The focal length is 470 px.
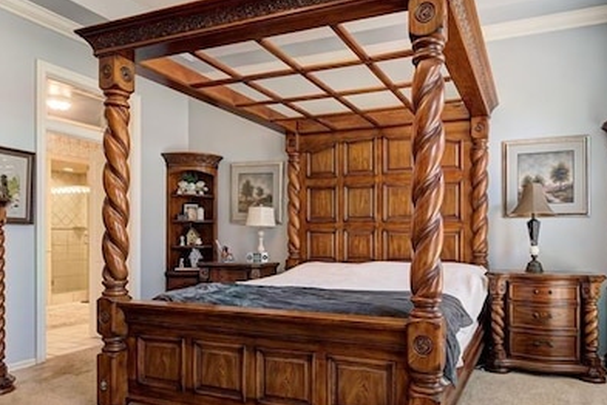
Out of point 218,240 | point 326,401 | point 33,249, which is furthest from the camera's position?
point 218,240

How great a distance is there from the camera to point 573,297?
3.63m

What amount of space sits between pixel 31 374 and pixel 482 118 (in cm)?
454

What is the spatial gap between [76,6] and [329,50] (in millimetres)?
2434

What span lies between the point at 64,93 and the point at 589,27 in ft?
18.4

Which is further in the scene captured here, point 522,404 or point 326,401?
point 522,404

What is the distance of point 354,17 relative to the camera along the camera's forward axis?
7.84 feet

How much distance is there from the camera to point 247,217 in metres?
5.52

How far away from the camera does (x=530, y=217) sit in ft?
13.8

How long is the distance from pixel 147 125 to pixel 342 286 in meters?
3.31

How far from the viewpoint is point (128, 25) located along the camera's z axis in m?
2.92

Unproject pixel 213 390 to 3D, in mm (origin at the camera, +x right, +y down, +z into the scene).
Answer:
(-517, 1105, 2710)

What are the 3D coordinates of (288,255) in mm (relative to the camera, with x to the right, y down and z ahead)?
(-158, 623, 5341)

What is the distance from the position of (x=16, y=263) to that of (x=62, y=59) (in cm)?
199

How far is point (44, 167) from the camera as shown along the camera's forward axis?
4656mm

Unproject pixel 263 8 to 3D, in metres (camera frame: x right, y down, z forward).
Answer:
(-0.19, -0.96, 2.49)

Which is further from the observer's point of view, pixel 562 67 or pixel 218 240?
pixel 218 240

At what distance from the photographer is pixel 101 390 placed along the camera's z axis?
2.97 m

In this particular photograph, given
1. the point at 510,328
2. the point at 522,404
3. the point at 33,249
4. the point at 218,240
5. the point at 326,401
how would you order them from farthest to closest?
the point at 218,240 > the point at 33,249 > the point at 510,328 > the point at 522,404 > the point at 326,401

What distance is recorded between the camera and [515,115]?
14.6ft

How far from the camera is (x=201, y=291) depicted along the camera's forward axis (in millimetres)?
3248

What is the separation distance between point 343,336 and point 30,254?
3424 millimetres
